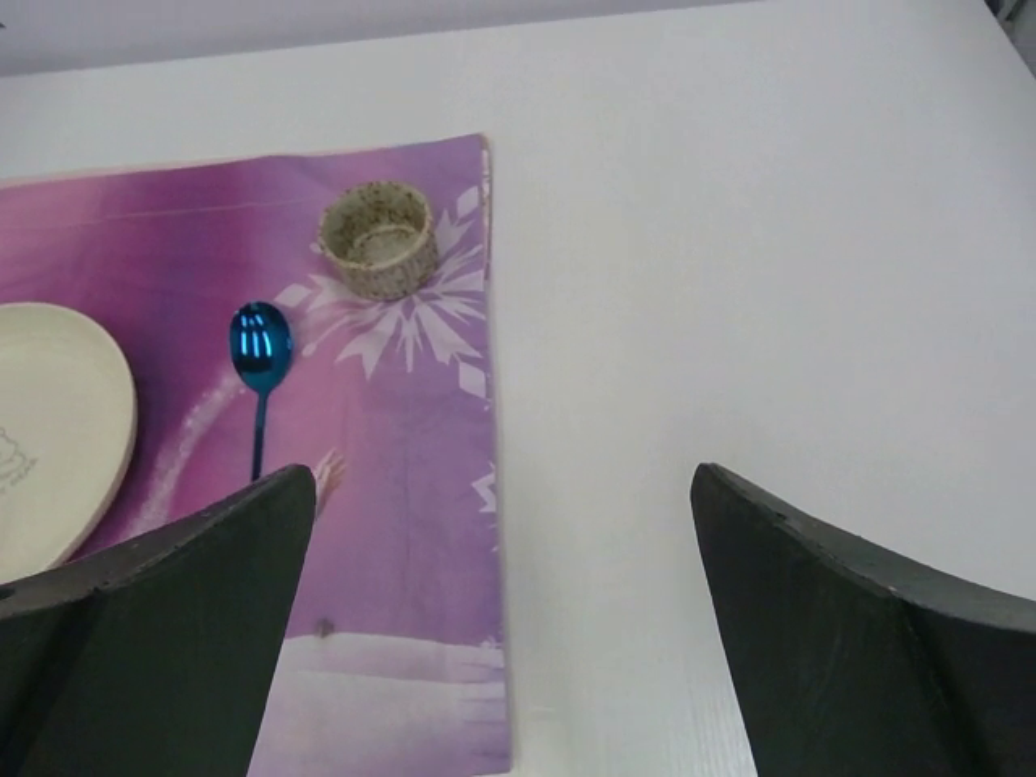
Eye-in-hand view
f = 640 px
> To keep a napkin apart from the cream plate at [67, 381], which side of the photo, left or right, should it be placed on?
right
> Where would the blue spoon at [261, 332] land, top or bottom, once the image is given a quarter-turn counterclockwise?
bottom
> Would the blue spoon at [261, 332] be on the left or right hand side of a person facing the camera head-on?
right
